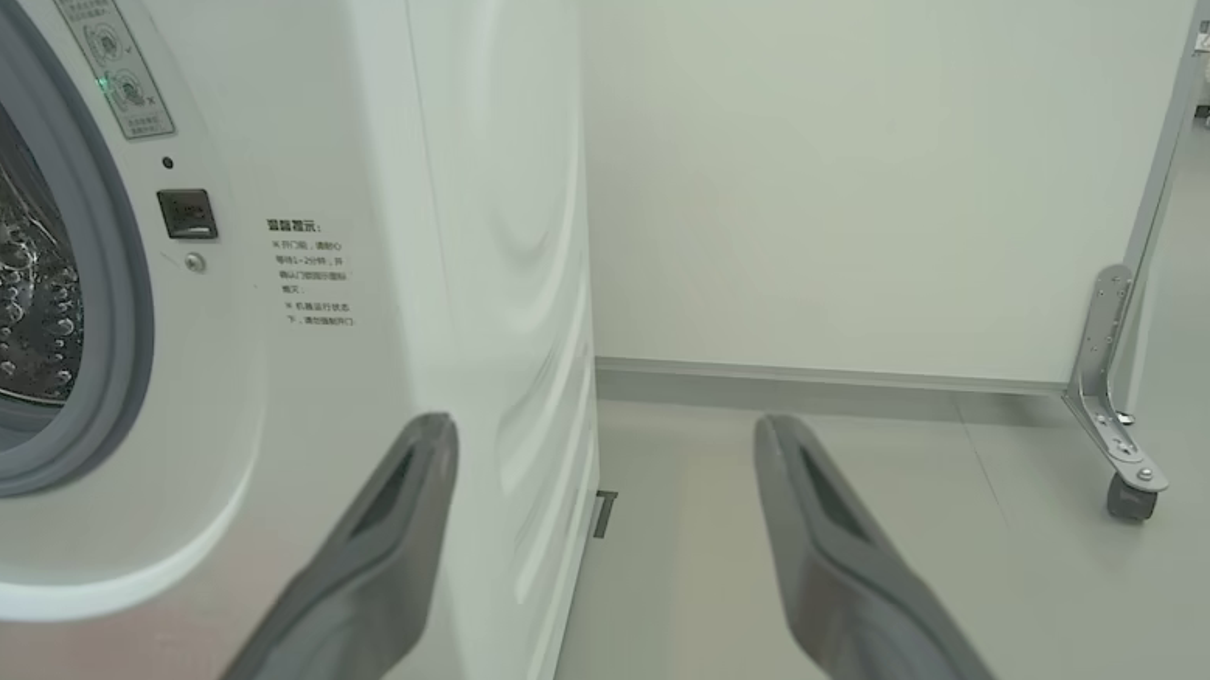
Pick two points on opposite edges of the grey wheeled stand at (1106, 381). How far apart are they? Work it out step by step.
Actual span ≈ 25.6 cm
Edges: (1093, 297), (1128, 519)
Span in pixels = √((1128 − 1093)² + (519 − 297)²) = 225 px
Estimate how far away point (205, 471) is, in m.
0.39
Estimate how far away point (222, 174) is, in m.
0.31
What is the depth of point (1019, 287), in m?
0.87
